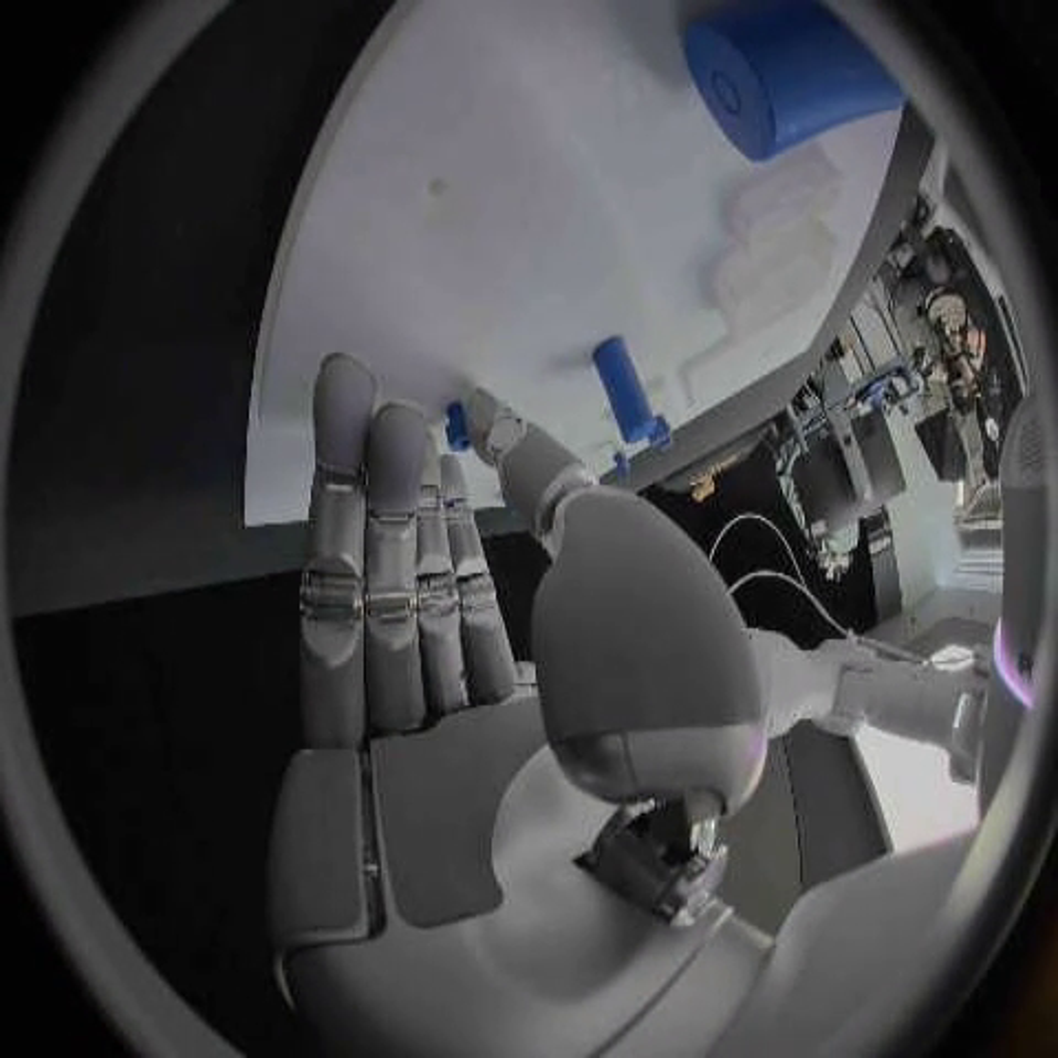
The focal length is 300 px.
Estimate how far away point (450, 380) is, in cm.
12.5
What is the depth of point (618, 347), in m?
0.11
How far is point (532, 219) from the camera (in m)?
0.07
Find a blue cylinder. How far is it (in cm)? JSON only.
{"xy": [618, 375], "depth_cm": 10.7}
